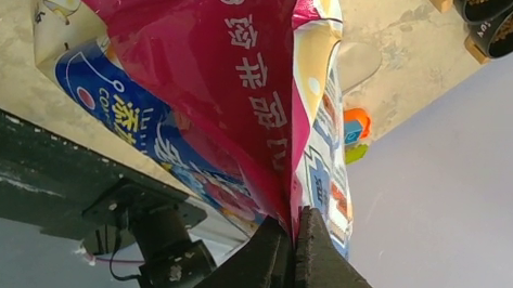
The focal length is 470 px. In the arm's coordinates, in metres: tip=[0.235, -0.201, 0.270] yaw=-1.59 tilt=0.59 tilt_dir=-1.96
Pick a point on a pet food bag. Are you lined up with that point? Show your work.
Pet food bag: at (186, 10)
Going straight down, the gripper lands: above the picture
Error right in the picture ~ 0.001 m
Error up in the picture ~ 0.025 m (as if seen from straight overhead; perspective puts the point's pixel below the landing spot)
Picture right, in the arm's axes = (cos(yaw), sin(yaw)) = (cos(-1.59), sin(-1.59)) = (-0.019, -1.000)
Picture up, in the arm's axes = (-sin(yaw), cos(yaw)) = (1.000, -0.019)
Move = error right * picture right + error up * picture up = 0.001 * (-0.019, -1.000) + 0.025 * (1.000, -0.019) = (0.025, -0.001) m
Goal = tip + move = (0.235, -0.201) + (0.025, -0.001) = (0.260, -0.202) m
Distance to move = sqrt(0.025**2 + (-0.001)**2) = 0.025 m
Lined up (within 0.02 m)? 0.025 >= 0.02, so no
